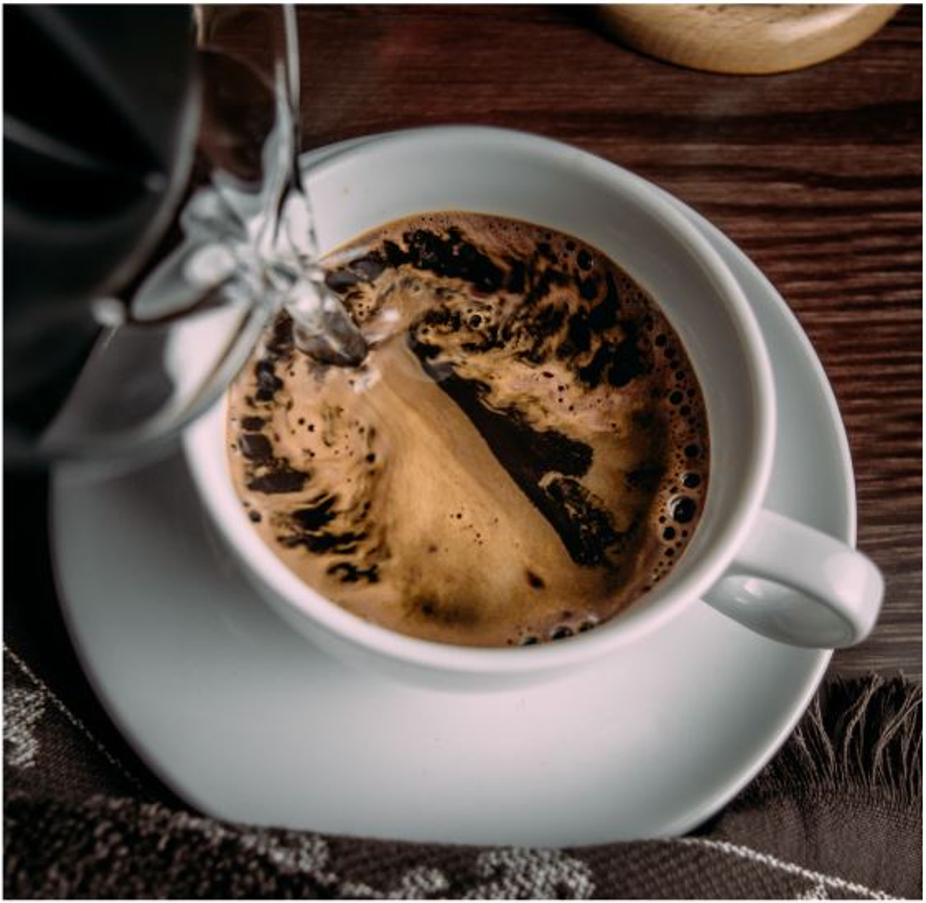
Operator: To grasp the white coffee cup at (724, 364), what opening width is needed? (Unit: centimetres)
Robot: about 9.3 cm
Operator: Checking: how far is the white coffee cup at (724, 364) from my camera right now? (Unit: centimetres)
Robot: about 33.4 cm
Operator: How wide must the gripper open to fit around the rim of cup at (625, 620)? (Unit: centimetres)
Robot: about 9.1 cm
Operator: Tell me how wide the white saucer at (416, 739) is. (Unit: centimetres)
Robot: about 12.9 cm
